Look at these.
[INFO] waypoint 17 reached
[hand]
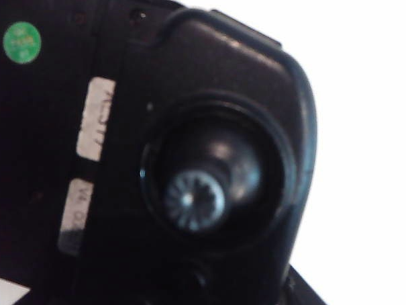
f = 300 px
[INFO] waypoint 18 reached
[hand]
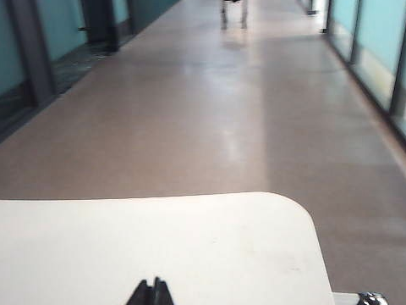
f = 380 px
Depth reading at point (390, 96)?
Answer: about 2.271 meters
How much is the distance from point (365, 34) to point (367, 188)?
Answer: about 1.543 meters
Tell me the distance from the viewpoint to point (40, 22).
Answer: about 2.609 meters
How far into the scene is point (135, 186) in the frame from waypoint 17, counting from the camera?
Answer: about 0.065 meters
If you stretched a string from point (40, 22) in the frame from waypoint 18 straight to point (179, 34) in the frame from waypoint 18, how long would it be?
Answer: about 2.268 meters
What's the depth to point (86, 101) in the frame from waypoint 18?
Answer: about 2.810 meters
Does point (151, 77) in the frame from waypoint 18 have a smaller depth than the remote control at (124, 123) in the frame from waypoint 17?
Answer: no
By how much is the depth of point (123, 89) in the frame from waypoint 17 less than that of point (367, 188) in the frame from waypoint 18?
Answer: 1.660 meters
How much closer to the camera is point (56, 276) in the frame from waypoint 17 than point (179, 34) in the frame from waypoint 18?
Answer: 4.568 meters
